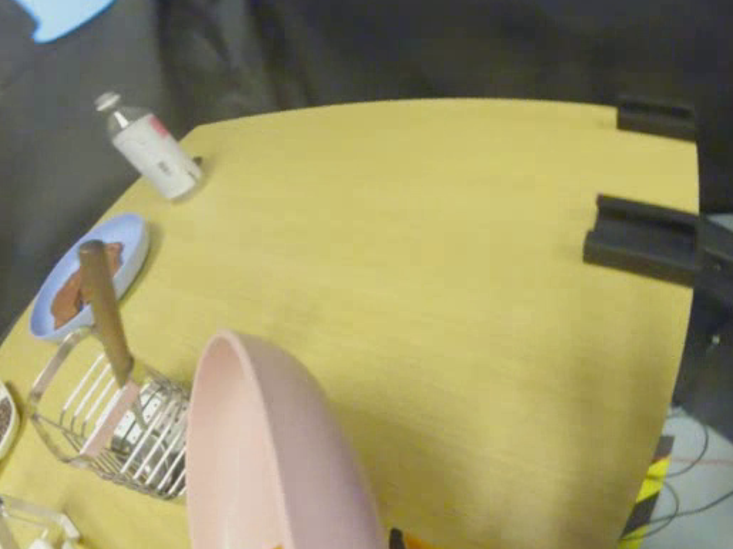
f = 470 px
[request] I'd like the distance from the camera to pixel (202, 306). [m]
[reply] It's 0.404 m away.
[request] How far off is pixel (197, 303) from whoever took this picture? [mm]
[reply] Its depth is about 411 mm.
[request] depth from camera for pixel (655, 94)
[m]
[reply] 0.695 m from the camera.
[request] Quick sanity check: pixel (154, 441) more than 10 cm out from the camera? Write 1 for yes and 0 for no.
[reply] 1
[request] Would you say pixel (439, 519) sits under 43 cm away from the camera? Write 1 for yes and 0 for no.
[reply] 1
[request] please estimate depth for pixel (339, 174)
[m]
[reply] Roughly 0.485 m from the viewpoint.
